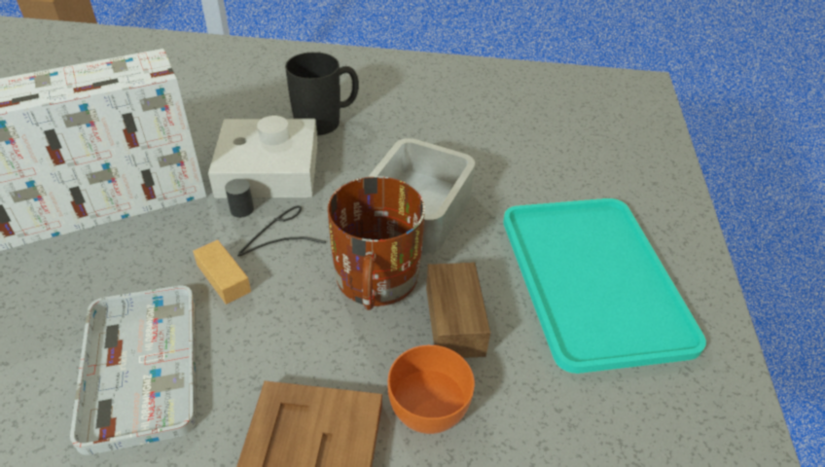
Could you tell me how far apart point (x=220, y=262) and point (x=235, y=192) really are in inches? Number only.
4.0
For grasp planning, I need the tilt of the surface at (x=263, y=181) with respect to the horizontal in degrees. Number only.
90
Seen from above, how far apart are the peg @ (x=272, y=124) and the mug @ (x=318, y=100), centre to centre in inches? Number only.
3.9
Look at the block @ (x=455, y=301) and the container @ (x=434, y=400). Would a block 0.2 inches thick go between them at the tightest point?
Yes
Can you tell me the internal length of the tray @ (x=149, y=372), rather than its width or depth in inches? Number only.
6.4
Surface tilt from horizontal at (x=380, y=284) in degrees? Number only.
88
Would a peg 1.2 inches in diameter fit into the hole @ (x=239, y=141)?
No
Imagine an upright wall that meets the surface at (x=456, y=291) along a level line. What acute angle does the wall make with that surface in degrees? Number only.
90
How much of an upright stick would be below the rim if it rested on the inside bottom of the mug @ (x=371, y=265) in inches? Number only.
3.9
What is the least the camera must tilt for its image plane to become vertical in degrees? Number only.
44
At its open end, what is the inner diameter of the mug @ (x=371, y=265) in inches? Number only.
3.7
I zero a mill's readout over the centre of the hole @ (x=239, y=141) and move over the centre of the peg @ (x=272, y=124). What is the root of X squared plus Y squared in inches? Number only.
1.7
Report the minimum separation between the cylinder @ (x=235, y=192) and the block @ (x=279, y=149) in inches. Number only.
0.3
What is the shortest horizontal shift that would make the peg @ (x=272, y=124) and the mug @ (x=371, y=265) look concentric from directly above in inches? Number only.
9.6
